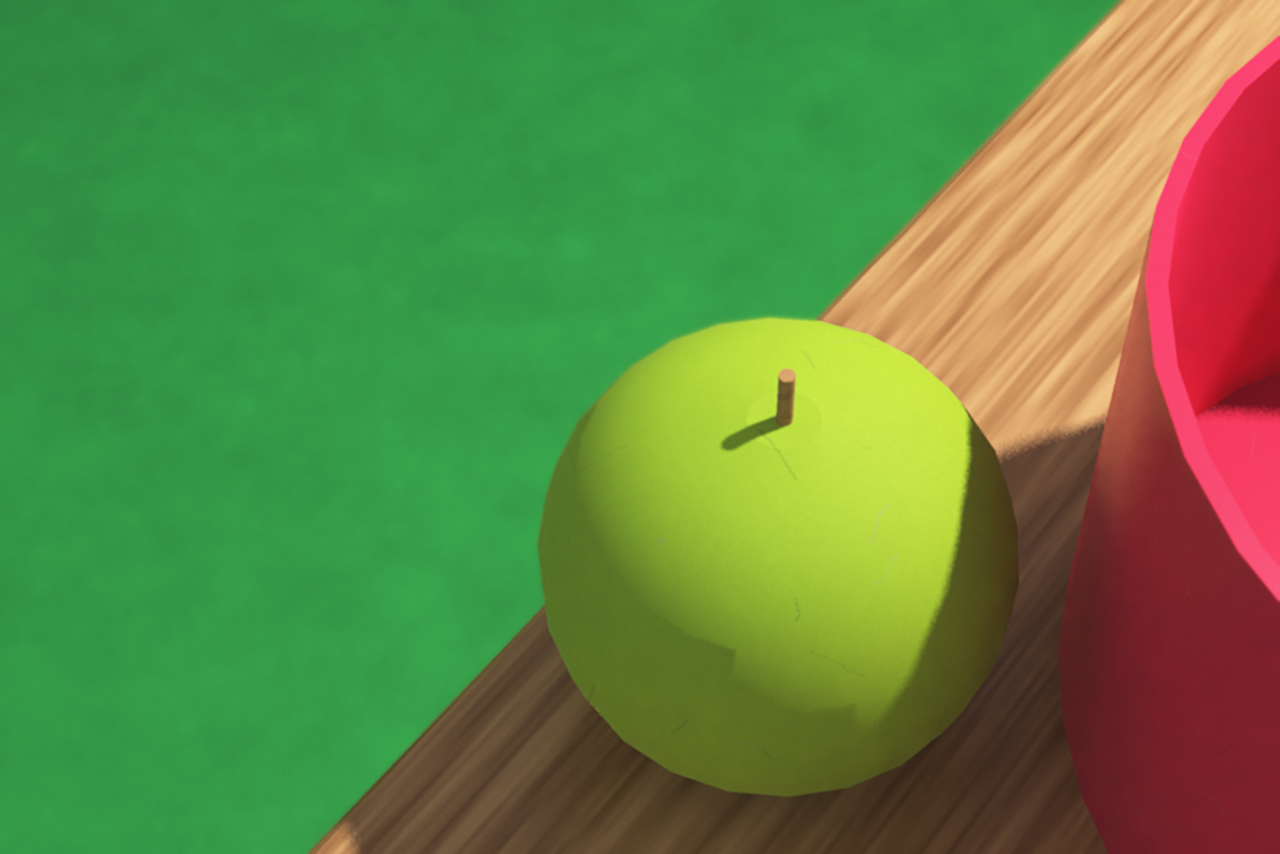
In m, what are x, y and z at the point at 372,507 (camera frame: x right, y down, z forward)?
(-0.174, 0.052, 1.222)

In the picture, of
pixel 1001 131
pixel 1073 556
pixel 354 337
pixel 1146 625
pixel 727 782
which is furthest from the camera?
pixel 354 337

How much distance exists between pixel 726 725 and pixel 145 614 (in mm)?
963

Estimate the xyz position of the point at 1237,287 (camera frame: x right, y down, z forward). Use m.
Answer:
(0.105, -0.024, 0.328)

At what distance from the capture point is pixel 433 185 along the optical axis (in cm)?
140.2

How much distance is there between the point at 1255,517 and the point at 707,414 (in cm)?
12.2

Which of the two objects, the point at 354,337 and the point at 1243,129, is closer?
the point at 1243,129

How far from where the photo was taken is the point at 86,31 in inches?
59.80

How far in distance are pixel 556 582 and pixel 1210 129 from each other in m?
0.117

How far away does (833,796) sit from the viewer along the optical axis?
31.3cm

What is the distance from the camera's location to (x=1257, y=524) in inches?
13.38

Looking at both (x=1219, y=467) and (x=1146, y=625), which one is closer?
(x=1146, y=625)

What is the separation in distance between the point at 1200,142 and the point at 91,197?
4.070 feet

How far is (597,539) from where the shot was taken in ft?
0.906

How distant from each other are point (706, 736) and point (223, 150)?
1228 mm

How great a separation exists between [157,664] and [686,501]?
945mm

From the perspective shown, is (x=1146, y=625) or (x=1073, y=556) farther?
(x=1073, y=556)

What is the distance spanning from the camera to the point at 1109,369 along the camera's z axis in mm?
368

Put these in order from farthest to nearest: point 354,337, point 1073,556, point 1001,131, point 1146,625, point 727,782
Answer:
point 354,337 → point 1001,131 → point 1073,556 → point 727,782 → point 1146,625

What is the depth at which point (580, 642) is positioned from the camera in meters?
0.283

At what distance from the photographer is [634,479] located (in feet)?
0.900

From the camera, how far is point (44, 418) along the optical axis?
4.181ft

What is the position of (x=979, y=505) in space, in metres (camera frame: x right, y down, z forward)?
(0.050, 0.012, 0.278)
